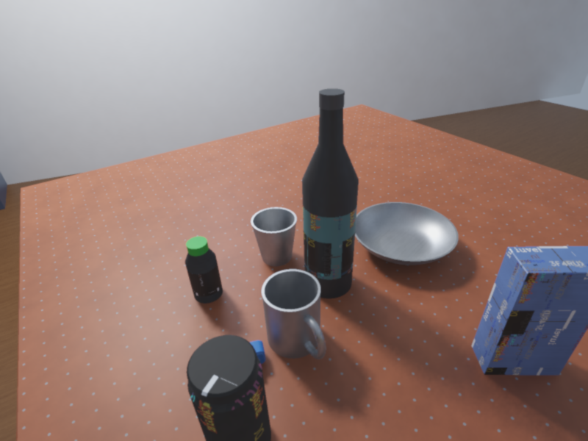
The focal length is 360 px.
The 3D distance between the jar at <228, 390> and the bottle at <330, 202> comes to 25.3 centimetres.
In camera coordinates, the mug at <293, 323> has a depth of 43.6 centimetres.
The z-distance from the camera to the bowl at <405, 233> is 68.4 centimetres.
The camera sees the bottle at <330, 202> at a depth of 46.2 centimetres.
The Euclidean distance from the bowl at <405, 233> to the point at <210, 342> measures 46.2 centimetres.
The scene depth at the jar at <228, 390> is 29.4 centimetres.
The point at <210, 342> is at a depth of 33.4 centimetres.
